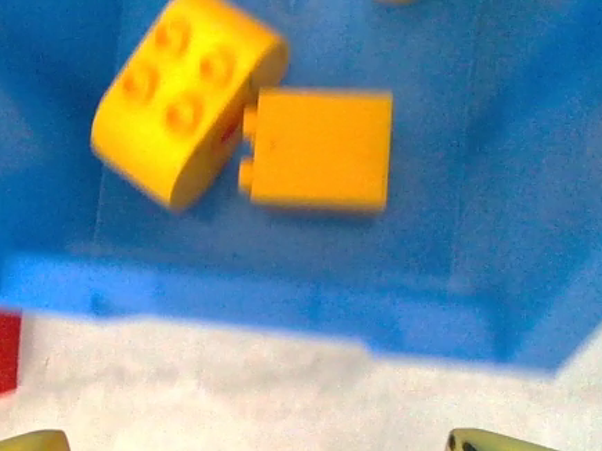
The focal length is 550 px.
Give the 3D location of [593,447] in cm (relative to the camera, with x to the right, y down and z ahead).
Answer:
(9.3, 7.1, 17.9)

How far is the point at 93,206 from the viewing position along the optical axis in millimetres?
188

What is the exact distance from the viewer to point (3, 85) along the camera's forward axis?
136 mm

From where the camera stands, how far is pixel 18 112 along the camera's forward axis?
143mm

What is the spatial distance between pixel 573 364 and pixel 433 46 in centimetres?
11.4

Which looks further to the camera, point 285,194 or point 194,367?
point 194,367

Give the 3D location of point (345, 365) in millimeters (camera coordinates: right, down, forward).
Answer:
(15, 48, 186)

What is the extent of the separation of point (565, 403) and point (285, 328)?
0.348 ft

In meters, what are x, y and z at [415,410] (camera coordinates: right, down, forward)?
(0.038, 0.062, 0.183)

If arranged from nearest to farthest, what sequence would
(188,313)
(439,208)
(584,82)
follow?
(584,82), (188,313), (439,208)

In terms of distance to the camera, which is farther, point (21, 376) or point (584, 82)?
point (21, 376)

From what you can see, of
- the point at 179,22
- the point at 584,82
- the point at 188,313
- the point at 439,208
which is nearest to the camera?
the point at 584,82

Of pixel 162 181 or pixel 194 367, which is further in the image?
pixel 194 367

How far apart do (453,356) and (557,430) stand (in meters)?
0.078

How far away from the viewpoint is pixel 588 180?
0.098 m

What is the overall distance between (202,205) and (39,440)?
119mm

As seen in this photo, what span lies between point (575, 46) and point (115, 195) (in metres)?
0.146

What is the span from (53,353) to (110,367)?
0.075ft

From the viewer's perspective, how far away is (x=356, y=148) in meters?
0.157

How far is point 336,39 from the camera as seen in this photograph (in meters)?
0.193

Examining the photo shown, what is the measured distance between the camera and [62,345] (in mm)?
191

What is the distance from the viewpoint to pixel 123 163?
16.0 centimetres

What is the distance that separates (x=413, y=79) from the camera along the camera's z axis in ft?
0.624
